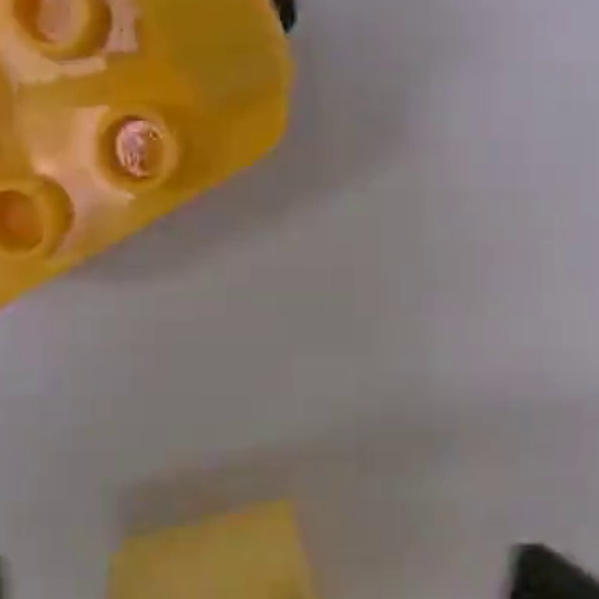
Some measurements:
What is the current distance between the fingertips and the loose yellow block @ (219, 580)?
0.6 centimeters.
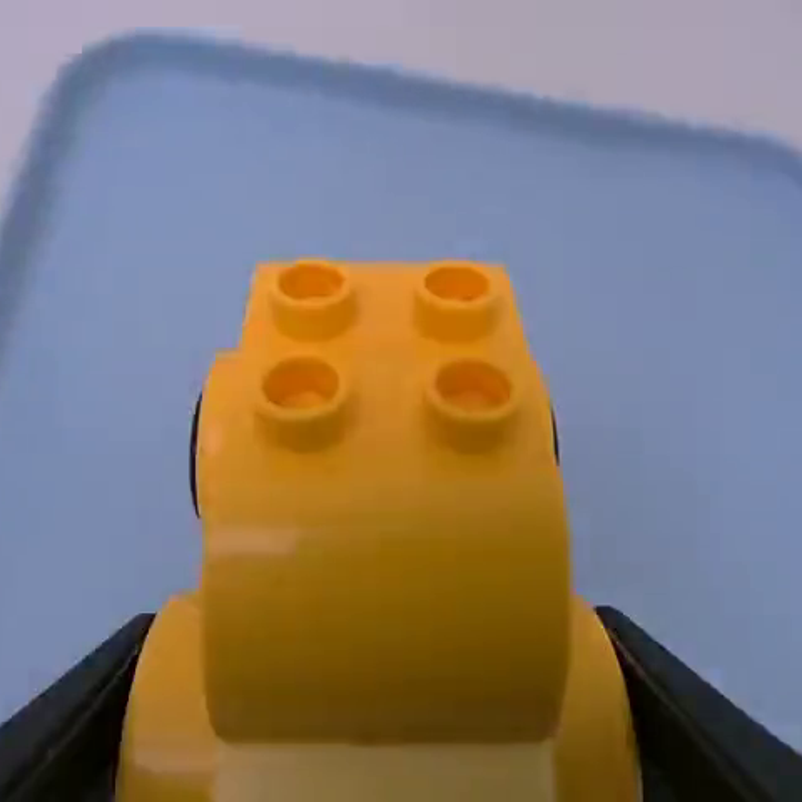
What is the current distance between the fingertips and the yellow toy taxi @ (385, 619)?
3.6 centimeters.
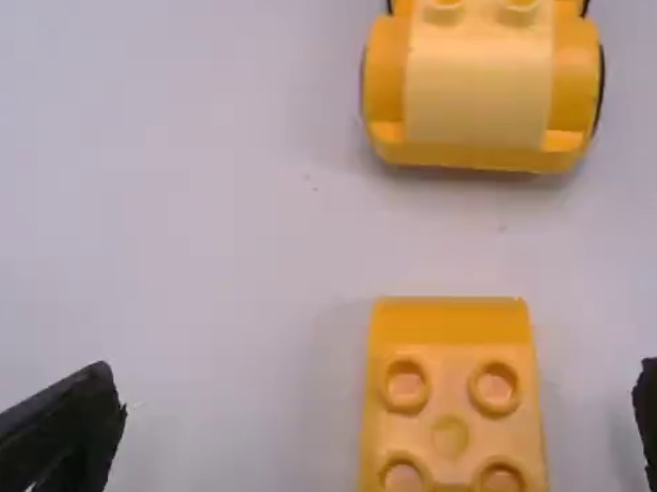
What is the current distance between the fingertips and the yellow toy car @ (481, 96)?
6.8 centimeters.
